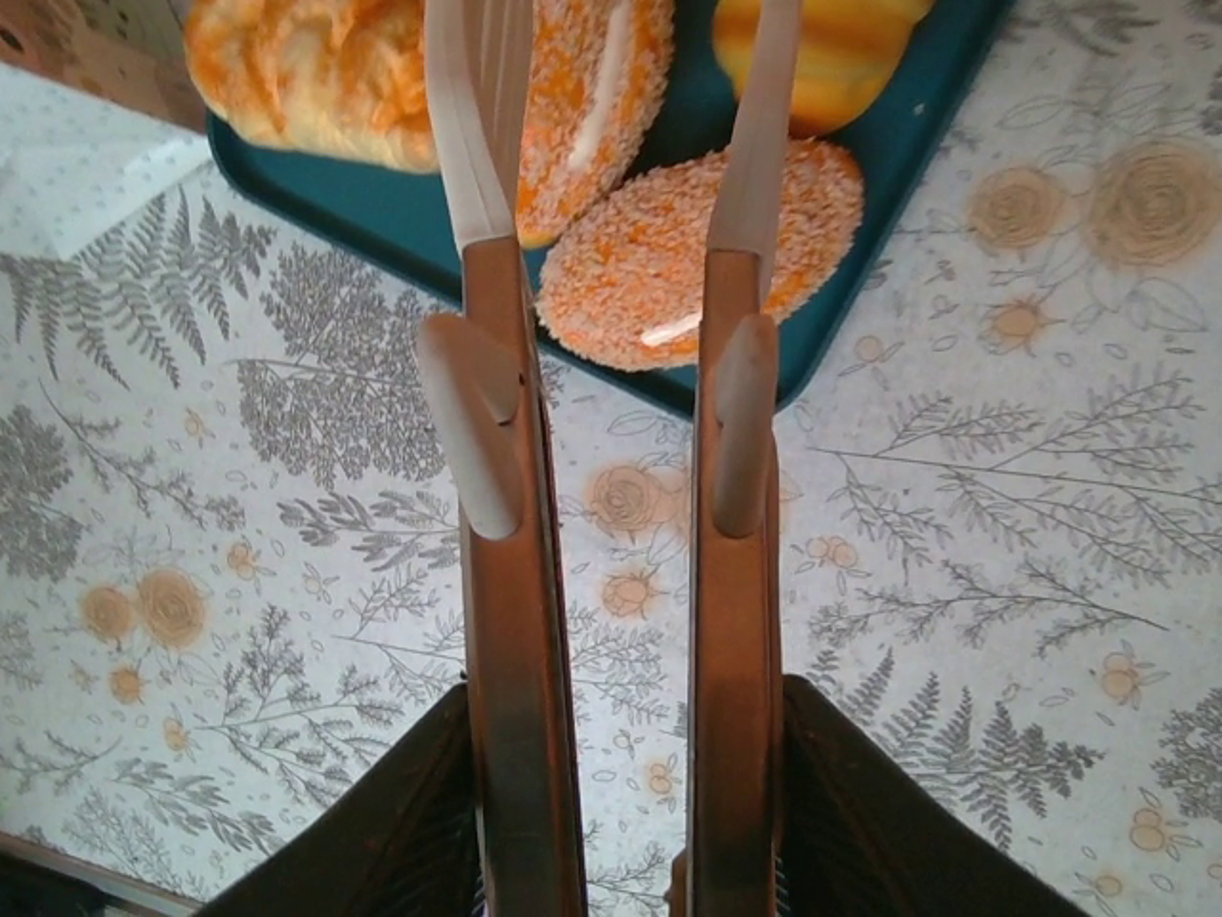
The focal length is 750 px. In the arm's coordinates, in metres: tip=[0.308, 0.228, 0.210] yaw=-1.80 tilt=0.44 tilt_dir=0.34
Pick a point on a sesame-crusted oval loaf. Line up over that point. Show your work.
Sesame-crusted oval loaf: at (621, 287)
Going straight down, the gripper lands at: (629, 714)
Offset right in the image ≈ -0.036 m
Offset up in the image ≈ 0.074 m
Image right, in the arm's axes = (cos(yaw), sin(yaw)) = (cos(-1.80), sin(-1.80)) = (-0.227, -0.974)
Image up, in the arm's axes = (-sin(yaw), cos(yaw)) = (0.974, -0.227)
Move = offset right × image right + offset up × image up = -0.036 × (-0.227, -0.974) + 0.074 × (0.974, -0.227) = (0.080, 0.018) m
New position = tip + move = (0.308, 0.228) + (0.080, 0.018) = (0.388, 0.246) m
Length of the move = √(0.080² + 0.018²) = 0.082 m
Lined up to begin with (within 0.02 m)? 0.082 ≥ 0.02, so no
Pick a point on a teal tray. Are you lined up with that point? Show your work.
Teal tray: at (344, 191)
Going straight down, the gripper lands at: (629, 714)
Offset right in the image ≈ -0.164 m
Offset up in the image ≈ 0.125 m
Image right, in the arm's axes = (cos(yaw), sin(yaw)) = (cos(-1.80), sin(-1.80)) = (-0.227, -0.974)
Image up, in the arm's axes = (-sin(yaw), cos(yaw)) = (0.974, -0.227)
Move = offset right × image right + offset up × image up = -0.164 × (-0.227, -0.974) + 0.125 × (0.974, -0.227) = (0.159, 0.131) m
New position = tip + move = (0.308, 0.228) + (0.159, 0.131) = (0.467, 0.359) m
Length of the move = √(0.159² + 0.131²) = 0.206 m
Lined up (within 0.02 m)? 0.206 ≥ 0.02, so no
